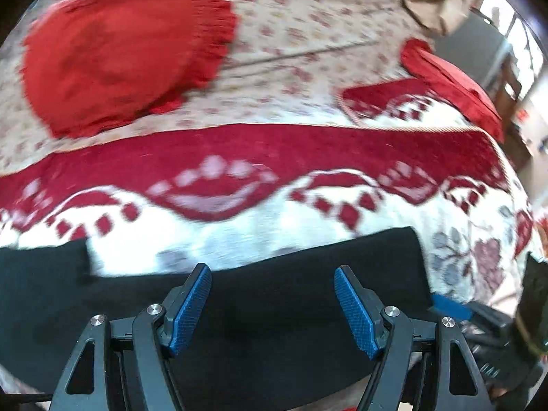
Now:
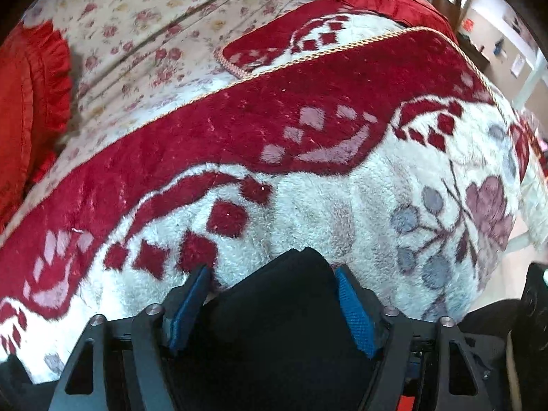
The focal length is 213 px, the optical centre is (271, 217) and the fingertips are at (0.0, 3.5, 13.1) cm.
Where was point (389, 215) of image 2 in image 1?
[431, 235]
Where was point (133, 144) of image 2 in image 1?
[301, 134]
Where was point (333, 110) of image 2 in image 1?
[414, 168]
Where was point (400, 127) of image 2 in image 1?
[445, 192]
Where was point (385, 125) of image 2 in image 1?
[437, 187]
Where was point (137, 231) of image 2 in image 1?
[314, 188]
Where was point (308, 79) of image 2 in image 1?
[403, 143]
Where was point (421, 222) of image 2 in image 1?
[447, 244]
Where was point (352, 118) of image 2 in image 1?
[423, 176]
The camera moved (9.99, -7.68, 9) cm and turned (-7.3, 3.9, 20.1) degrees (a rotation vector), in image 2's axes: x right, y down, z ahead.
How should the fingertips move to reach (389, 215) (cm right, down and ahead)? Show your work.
Same point in image 1: (431, 235)
Lens distortion: too large to triangulate
Depth by eye ≈ 14.6 cm
Right of the camera ≈ 9.1 cm
Down from the camera ≈ -0.2 cm
From the fingertips = (right, down, depth) - fingertips = (9.1, -0.2, 14.6) - (0.0, 3.5, 13.1) = (9.1, -3.7, 1.5) cm
Is that point where the fingertips would close? no
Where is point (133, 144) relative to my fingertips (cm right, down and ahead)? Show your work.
Same point in image 1: (301, 134)
Lens distortion: too large to triangulate
Depth by eye ≈ 15.3 cm
Right of the camera ≈ -12.3 cm
Down from the camera ≈ -6.5 cm
From the fingertips = (right, down, depth) - fingertips = (-12.3, -6.5, 15.3) - (0.0, 3.5, 13.1) = (-12.3, -10.0, 2.2) cm
Is that point where the fingertips would close? no
